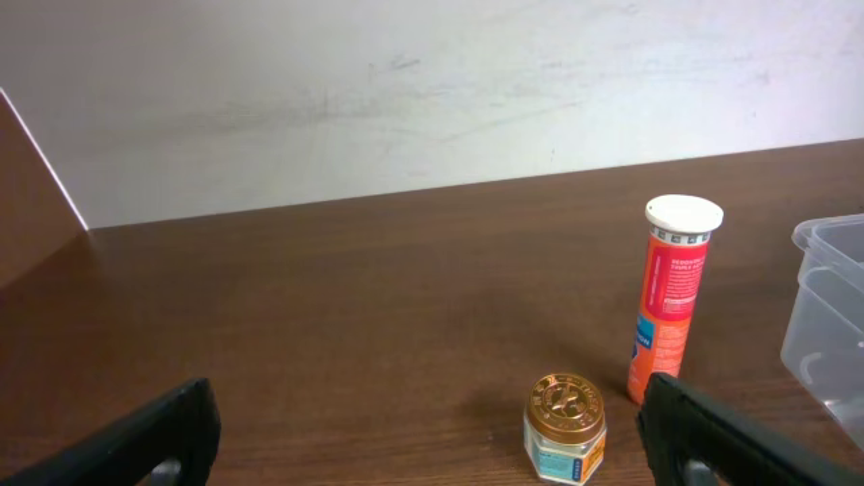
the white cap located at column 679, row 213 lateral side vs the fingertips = right
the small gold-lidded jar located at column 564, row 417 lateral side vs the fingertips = right
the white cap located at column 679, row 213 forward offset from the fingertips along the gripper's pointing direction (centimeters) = 13.4
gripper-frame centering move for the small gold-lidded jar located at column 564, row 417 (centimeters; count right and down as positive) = (6.6, 10.3)
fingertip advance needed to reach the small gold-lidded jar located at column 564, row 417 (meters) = 0.088
